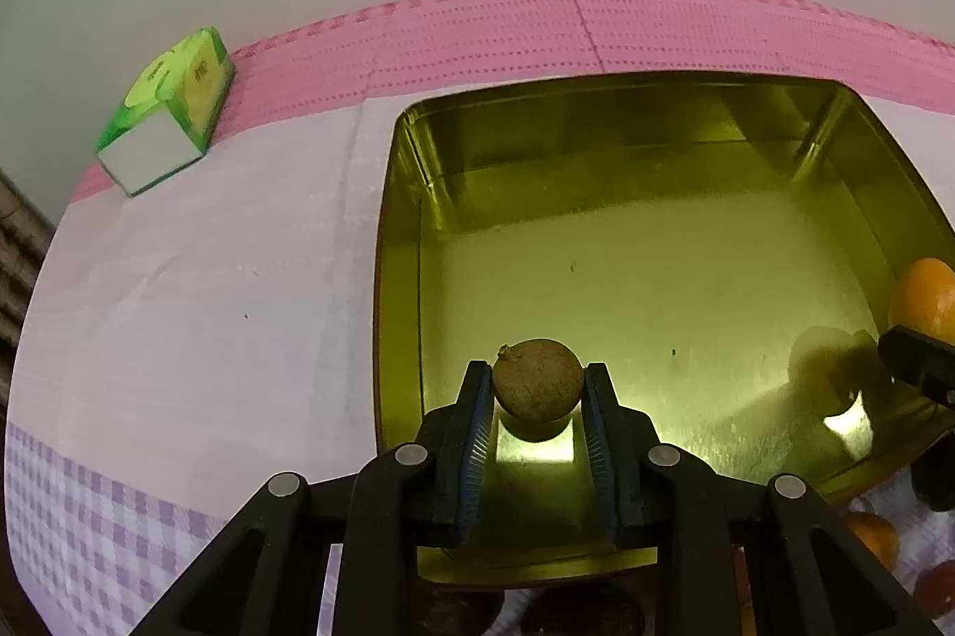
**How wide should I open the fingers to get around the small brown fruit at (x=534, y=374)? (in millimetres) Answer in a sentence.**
Side to side, the width of the small brown fruit at (x=534, y=374) is about 24 mm.

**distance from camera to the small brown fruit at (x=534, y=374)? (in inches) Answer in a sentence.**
The small brown fruit at (x=534, y=374) has a depth from the camera of 4.3 in.

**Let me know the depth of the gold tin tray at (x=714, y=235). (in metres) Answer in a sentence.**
The estimated depth of the gold tin tray at (x=714, y=235) from the camera is 0.183 m.

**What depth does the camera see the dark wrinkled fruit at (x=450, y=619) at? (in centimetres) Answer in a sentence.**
The distance between the lens and the dark wrinkled fruit at (x=450, y=619) is 9.5 cm.

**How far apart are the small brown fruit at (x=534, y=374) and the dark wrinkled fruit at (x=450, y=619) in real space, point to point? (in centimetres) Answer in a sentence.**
The 3D distance between the small brown fruit at (x=534, y=374) and the dark wrinkled fruit at (x=450, y=619) comes to 8.6 cm.

